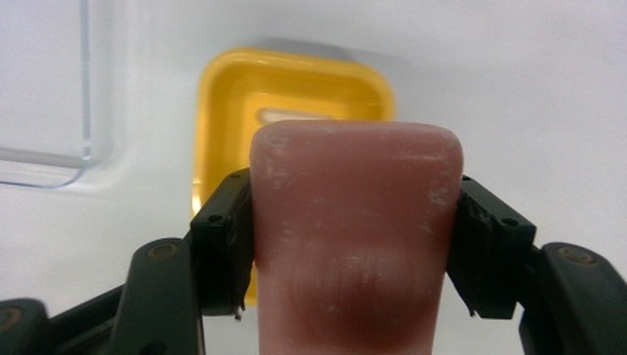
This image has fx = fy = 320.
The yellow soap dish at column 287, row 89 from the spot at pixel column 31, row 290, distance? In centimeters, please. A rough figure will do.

approximately 21 cm

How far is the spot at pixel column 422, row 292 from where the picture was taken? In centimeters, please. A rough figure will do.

approximately 7 cm

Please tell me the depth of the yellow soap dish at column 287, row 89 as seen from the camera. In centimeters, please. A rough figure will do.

approximately 17 cm

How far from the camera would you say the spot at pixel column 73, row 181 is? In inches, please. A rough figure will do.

approximately 8 in

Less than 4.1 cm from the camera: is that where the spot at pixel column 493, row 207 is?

no

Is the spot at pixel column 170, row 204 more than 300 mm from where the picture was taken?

no

